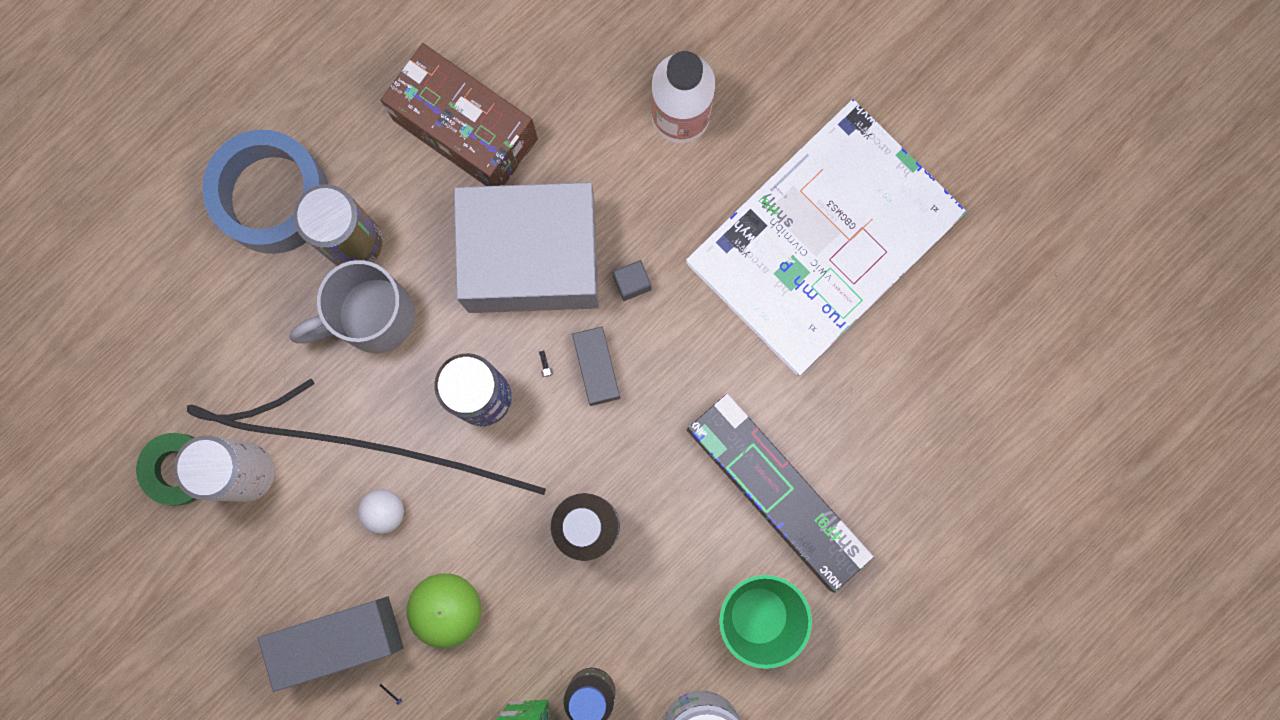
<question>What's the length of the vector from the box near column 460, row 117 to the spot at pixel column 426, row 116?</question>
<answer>0.03 meters.</answer>
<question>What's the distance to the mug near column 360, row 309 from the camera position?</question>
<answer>1.41 meters.</answer>
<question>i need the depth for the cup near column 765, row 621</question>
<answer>1.38 meters.</answer>
